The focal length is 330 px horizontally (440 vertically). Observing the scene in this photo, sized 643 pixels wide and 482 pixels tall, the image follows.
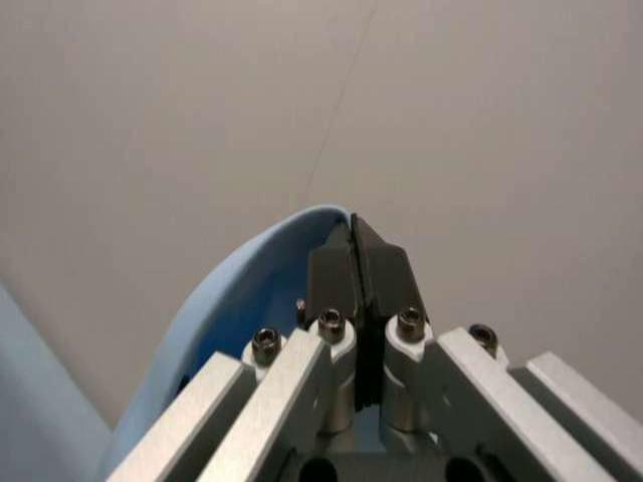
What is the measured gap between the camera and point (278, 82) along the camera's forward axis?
0.788 metres

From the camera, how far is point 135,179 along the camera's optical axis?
2.953 ft

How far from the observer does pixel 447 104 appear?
65.1cm

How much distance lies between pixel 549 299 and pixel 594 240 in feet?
0.336

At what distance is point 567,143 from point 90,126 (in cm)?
122.1

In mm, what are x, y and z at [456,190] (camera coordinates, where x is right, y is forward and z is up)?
(266, 623, 76)

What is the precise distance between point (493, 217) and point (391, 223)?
0.612 ft

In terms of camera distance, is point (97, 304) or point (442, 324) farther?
point (97, 304)

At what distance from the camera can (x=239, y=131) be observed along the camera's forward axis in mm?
809

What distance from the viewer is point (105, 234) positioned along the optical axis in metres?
0.908

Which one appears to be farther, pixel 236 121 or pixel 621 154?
pixel 236 121

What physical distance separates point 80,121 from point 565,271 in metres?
1.292

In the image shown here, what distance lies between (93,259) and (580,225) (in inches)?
44.80

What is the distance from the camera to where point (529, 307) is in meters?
0.557

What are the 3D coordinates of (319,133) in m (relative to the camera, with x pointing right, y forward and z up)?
(0.004, 0.736, 0.187)

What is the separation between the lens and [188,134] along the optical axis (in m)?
0.861

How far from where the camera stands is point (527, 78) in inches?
23.95

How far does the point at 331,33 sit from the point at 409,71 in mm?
204

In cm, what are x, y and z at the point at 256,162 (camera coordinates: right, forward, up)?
(-14.8, 78.2, 14.6)

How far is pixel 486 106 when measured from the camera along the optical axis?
62.5cm
